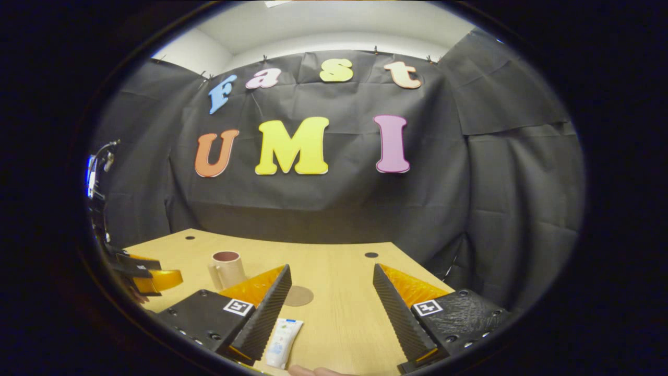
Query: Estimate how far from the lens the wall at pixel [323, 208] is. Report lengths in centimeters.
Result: Around 67.2 cm.
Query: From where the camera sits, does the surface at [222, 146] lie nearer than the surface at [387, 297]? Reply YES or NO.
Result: NO.
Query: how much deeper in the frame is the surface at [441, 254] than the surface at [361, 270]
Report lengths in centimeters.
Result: Around 19.4 cm.
